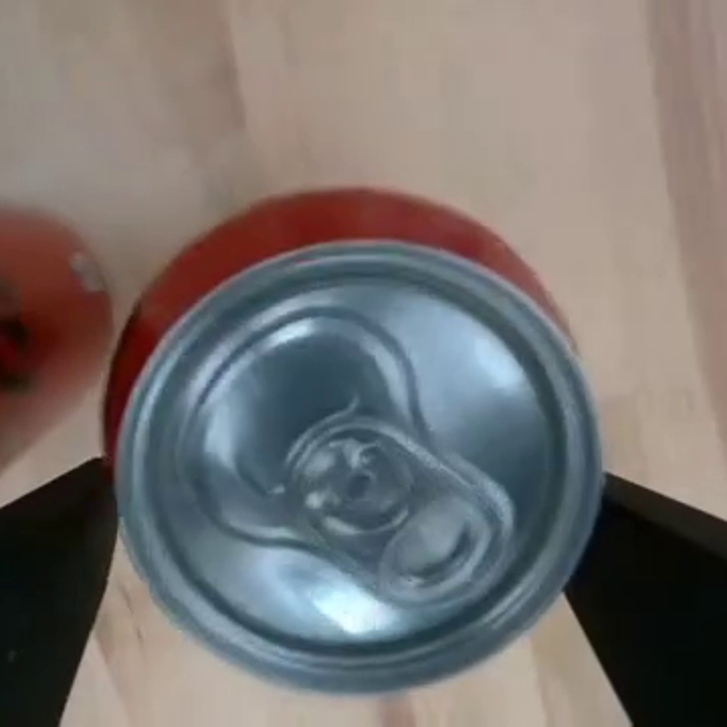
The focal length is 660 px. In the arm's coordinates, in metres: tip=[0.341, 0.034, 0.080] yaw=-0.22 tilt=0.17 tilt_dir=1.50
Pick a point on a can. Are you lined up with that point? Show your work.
Can: at (352, 445)
Where the gripper would land: (336, 479)
Offset right in the image ≈ 0.000 m
Offset up in the image ≈ 0.014 m
Image right, in the arm's axes = (cos(yaw), sin(yaw)) = (cos(-0.22), sin(-0.22)) = (0.976, -0.218)
Image up, in the arm's axes = (-sin(yaw), cos(yaw)) = (0.218, 0.976)
Move = offset right × image right + offset up × image up = 0.000 × (0.976, -0.218) + 0.014 × (0.218, 0.976) = (0.003, 0.014) m
Goal = tip + move = (0.341, 0.034) + (0.003, 0.014) = (0.344, 0.048) m
Length of the move = √(0.003² + 0.014²) = 0.014 m
Lined up (within 0.02 m)? 0.014 < 0.02, so yes
